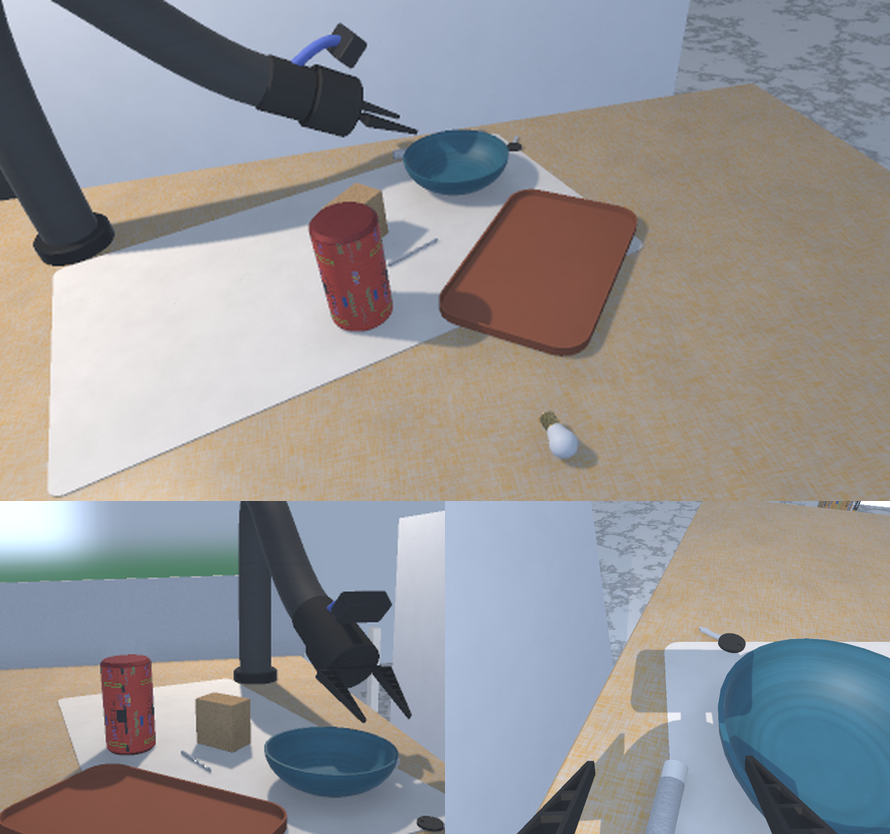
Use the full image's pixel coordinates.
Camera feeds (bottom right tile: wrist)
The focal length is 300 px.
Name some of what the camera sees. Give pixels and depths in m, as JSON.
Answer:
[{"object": "key", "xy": [727, 640], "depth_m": 0.262}, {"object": "bowl", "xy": [814, 728], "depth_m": 0.199}, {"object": "battery", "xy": [667, 799], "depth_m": 0.153}]

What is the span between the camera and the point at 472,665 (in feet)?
1.388

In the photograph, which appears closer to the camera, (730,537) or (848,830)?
(848,830)

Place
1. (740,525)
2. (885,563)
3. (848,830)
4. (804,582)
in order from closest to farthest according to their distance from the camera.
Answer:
(848,830) < (804,582) < (885,563) < (740,525)

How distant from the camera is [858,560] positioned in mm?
397

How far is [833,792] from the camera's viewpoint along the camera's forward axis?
0.553ft

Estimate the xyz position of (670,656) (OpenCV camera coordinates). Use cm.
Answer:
(0.3, -1.0, 25.0)

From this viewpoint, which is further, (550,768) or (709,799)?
(550,768)

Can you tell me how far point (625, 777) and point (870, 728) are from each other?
0.534 ft

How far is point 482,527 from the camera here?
0.394m

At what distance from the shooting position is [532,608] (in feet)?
1.734

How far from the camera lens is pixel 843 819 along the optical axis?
6.22 inches

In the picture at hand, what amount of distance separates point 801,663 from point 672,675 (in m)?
0.094

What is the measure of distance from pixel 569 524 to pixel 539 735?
441 mm

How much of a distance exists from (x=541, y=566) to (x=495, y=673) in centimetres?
20.4

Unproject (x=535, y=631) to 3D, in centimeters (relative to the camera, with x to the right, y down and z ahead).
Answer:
(-24.5, -6.7, 55.2)

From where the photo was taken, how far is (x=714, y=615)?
296 mm

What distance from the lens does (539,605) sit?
0.546 m
